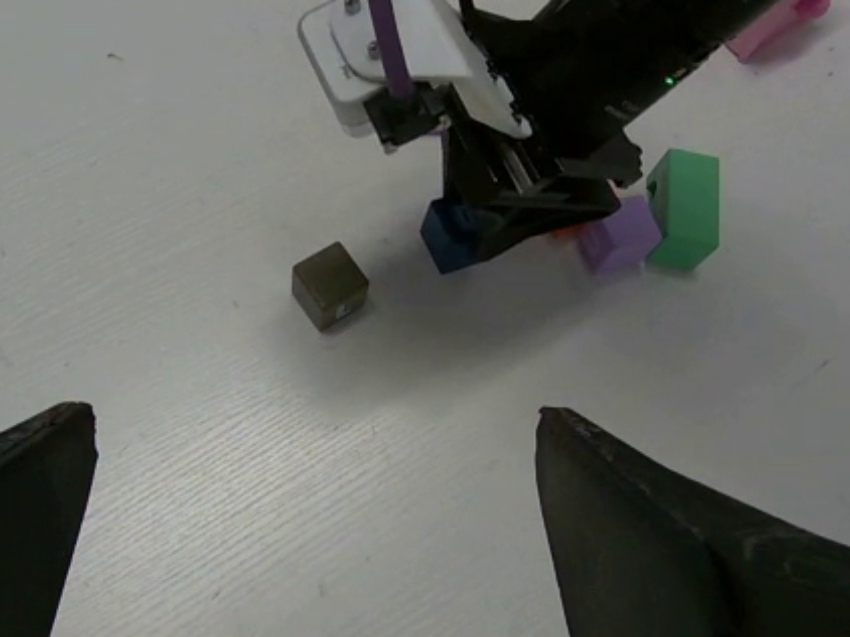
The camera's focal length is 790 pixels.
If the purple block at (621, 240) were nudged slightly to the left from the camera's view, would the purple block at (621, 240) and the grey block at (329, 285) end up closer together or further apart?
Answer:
closer together
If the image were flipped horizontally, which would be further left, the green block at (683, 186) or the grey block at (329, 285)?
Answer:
the green block
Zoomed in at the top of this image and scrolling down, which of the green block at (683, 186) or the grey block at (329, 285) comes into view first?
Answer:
the green block
